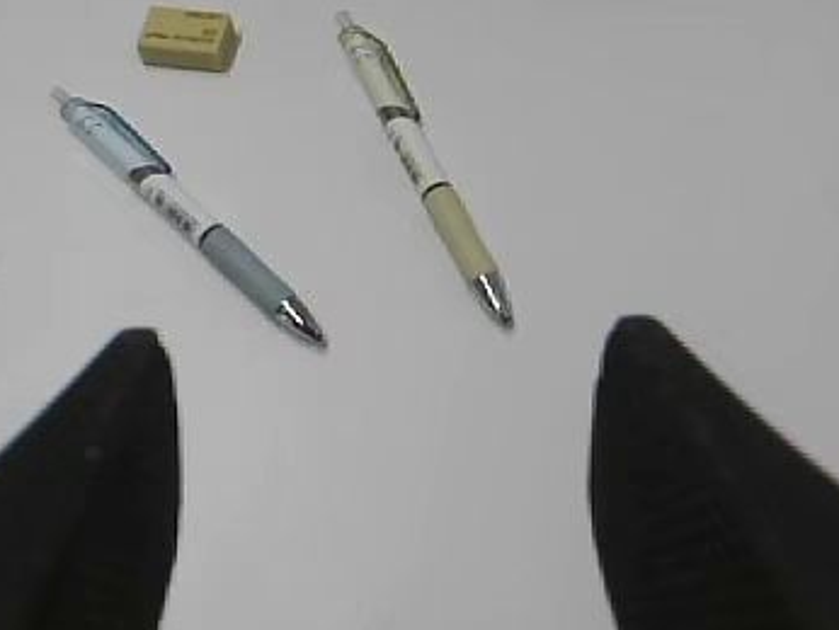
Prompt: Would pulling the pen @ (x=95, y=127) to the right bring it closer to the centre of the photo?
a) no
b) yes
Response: b

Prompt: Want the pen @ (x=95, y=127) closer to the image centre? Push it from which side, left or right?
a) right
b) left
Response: b

